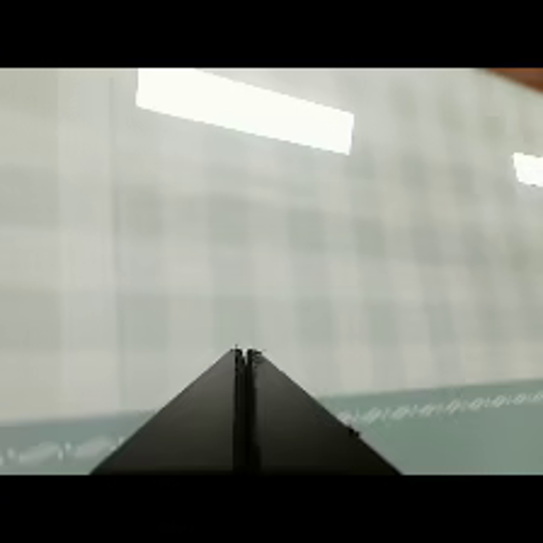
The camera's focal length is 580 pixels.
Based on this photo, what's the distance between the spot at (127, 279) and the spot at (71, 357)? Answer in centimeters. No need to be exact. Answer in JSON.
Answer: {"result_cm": 7}
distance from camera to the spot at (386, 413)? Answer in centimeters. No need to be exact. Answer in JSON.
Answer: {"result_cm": 50}
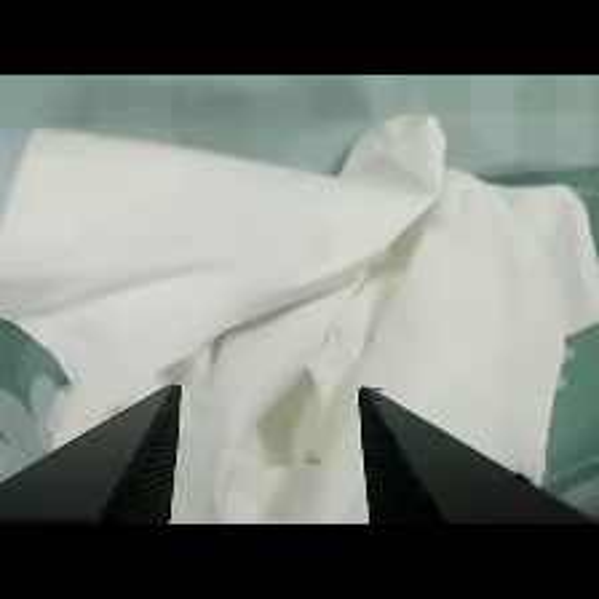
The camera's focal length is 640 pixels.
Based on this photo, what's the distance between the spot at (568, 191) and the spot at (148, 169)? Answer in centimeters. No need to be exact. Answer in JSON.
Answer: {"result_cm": 30}
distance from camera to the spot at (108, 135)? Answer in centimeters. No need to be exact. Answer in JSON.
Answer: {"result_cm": 30}
